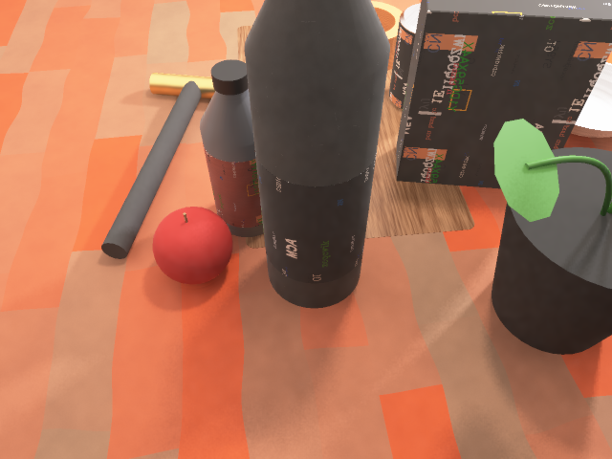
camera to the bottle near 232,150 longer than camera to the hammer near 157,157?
no

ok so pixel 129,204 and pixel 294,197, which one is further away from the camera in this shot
pixel 129,204

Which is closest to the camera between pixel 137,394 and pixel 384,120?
pixel 137,394

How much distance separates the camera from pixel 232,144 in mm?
421 millimetres

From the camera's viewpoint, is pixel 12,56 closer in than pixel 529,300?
no

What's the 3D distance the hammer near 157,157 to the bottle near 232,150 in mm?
163 millimetres

